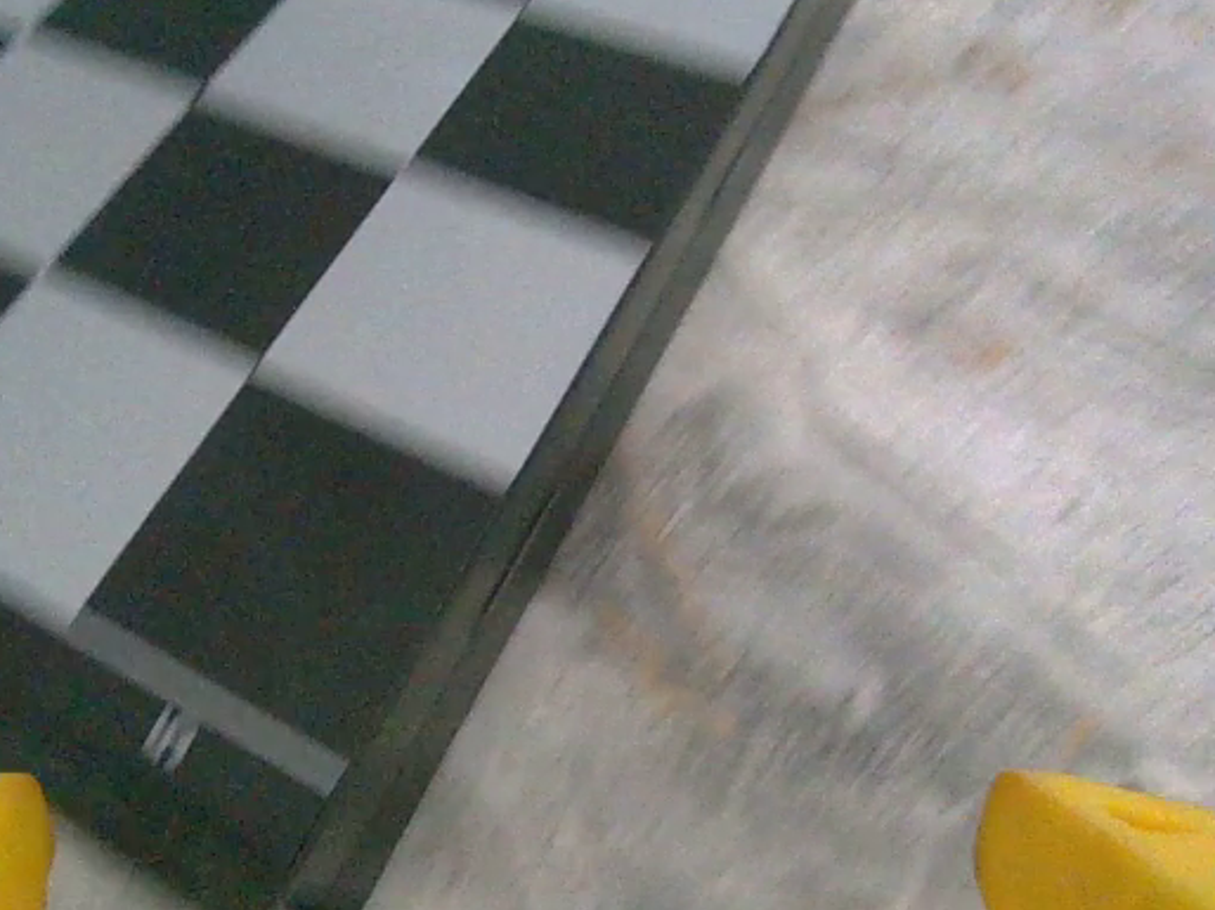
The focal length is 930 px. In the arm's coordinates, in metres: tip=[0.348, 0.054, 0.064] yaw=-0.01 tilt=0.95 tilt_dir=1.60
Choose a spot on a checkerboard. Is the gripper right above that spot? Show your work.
Checkerboard: at (197, 268)
Going straight down, the gripper lands at: (530, 879)
Offset right in the picture ≈ -0.046 m
Offset up in the picture ≈ 0.080 m
Picture right, in the arm's axes = (cos(yaw), sin(yaw)) = (cos(-0.01), sin(-0.01)) = (1.000, -0.010)
Picture up, in the arm's axes = (-sin(yaw), cos(yaw)) = (0.010, 1.000)
Move = offset right · picture right + offset up · picture up = -0.046 · (1.000, -0.010) + 0.080 · (0.010, 1.000) = (-0.045, 0.080) m
Target = tip + move = (0.348, 0.054) + (-0.045, 0.080) = (0.303, 0.134) m
Length of the move = √((-0.045)² + 0.080²) = 0.092 m
Lined up (within 0.02 m)? 0.092 ≥ 0.02, so no
